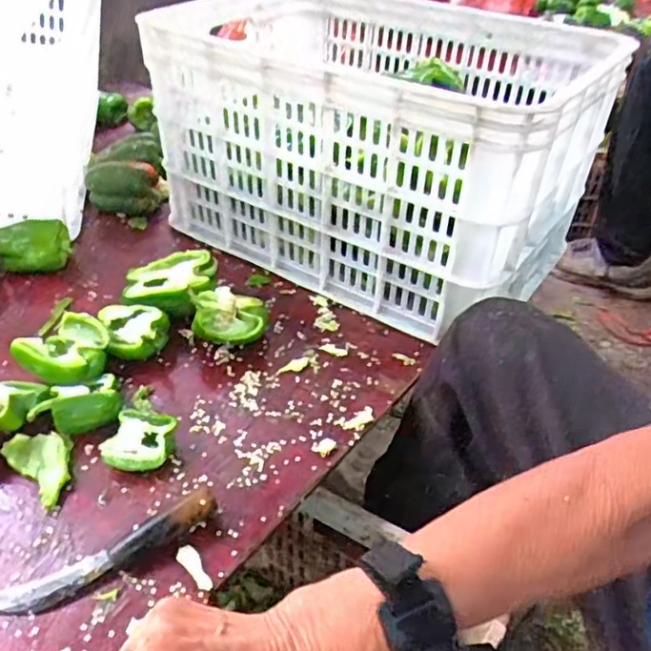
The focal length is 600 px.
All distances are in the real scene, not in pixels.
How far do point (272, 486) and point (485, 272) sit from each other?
1.071 feet

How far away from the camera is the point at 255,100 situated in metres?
0.69

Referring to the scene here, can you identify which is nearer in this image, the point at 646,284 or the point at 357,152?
the point at 357,152

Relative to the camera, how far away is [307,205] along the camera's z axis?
734 millimetres

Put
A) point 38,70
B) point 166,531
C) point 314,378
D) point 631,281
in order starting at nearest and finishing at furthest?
point 166,531 → point 314,378 → point 38,70 → point 631,281

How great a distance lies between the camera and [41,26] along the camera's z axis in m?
1.07

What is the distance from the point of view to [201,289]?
689 millimetres

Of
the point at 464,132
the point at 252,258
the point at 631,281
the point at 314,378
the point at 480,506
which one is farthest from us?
the point at 631,281

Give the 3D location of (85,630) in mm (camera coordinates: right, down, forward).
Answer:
(-181, 230, 445)

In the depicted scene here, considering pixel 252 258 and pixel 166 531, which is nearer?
pixel 166 531

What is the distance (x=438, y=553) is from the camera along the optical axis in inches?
12.17

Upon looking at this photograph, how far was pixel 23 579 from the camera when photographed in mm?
472

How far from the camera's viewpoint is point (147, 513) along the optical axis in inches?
20.78

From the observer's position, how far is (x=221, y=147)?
0.75m

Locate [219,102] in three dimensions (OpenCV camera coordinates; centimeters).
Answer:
(-12.6, -26.6, 72.4)

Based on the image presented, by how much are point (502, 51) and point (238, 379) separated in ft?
2.17

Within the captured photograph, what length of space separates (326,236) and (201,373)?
223mm

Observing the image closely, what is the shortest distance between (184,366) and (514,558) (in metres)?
0.46

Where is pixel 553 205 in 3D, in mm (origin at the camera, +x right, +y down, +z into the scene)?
(265, -139, 708)

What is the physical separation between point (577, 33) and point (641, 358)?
0.64 m

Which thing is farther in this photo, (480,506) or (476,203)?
(476,203)

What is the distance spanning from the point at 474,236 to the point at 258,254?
322mm

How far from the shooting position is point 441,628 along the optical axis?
301 mm
